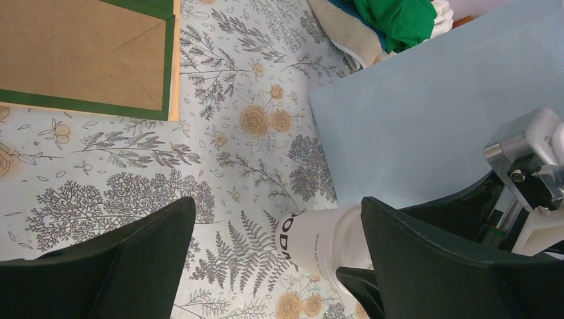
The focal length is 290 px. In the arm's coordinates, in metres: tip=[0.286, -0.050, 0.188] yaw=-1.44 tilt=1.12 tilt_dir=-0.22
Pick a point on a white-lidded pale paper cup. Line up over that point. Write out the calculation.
White-lidded pale paper cup: pixel (320, 235)
Where the gripper would land: (180, 199)
Error right in the image ≈ 0.106 m
Error up in the image ≈ -0.034 m
Image right, in the arm's axes = (cos(yaw), sin(yaw)) = (cos(-1.44), sin(-1.44)) = (0.130, -0.991)
Image up, in the arm's axes = (-sin(yaw), cos(yaw)) = (0.991, 0.130)
Move = error right * image right + error up * image up = 0.106 * (0.130, -0.991) + (-0.034) * (0.991, 0.130) = (-0.020, -0.109) m
Target = tip + move = (0.286, -0.050) + (-0.020, -0.109) = (0.266, -0.159) m
Distance to move = sqrt((-0.020)^2 + (-0.109)^2) = 0.111 m
Lined up before the move (within 0.02 m)? 0.111 >= 0.02, so no
